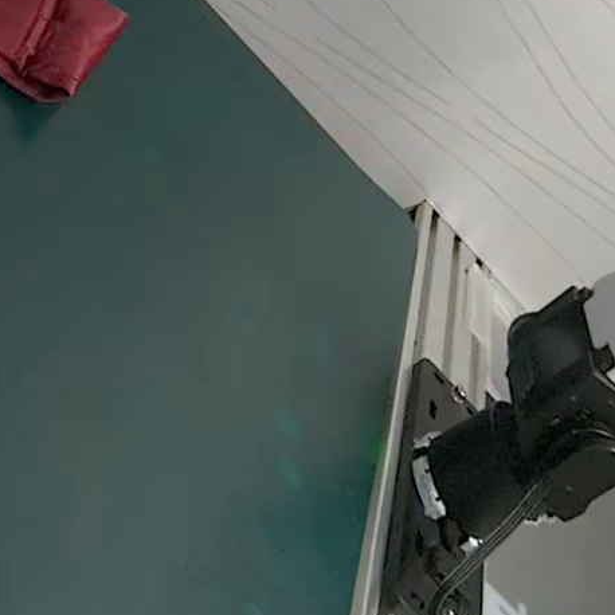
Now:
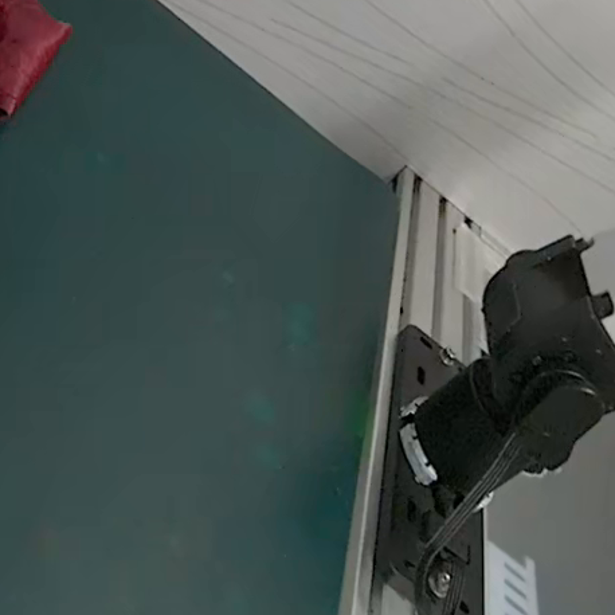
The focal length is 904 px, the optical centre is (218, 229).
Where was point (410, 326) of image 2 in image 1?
[423, 360]
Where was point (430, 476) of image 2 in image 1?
[439, 511]
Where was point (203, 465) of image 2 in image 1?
[229, 472]
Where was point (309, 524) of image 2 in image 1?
[323, 544]
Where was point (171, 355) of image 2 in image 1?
[204, 358]
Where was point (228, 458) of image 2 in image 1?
[253, 468]
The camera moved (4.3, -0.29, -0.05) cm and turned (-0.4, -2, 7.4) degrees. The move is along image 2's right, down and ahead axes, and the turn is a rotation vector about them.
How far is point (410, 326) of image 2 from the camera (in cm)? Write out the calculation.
Same point in image 1: (423, 360)
Lens distortion: small, but non-square pixels can throw off triangulation
Estimated depth ≈ 63.4 cm
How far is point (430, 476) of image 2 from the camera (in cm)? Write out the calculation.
Same point in image 1: (439, 511)
Lens distortion: small, but non-square pixels can throw off triangulation
Estimated depth ≈ 52.9 cm
